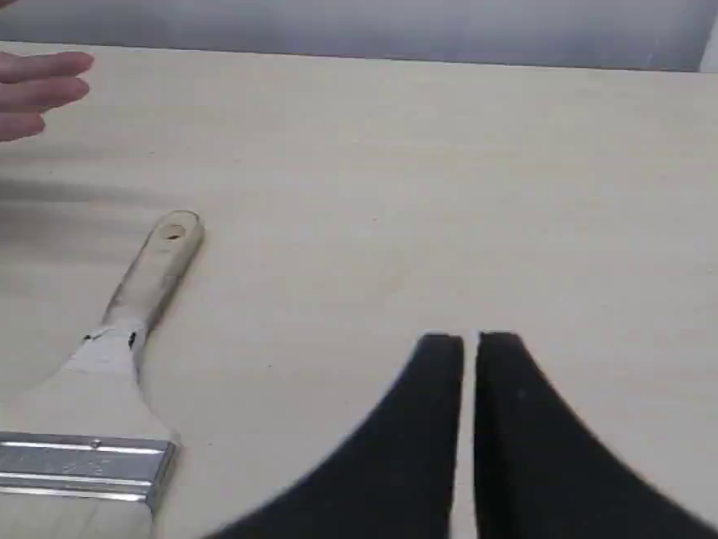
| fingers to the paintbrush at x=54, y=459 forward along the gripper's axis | 13.7 cm. |
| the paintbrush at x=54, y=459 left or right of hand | Left. |
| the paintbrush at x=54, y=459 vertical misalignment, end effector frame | 12.7 cm down. |
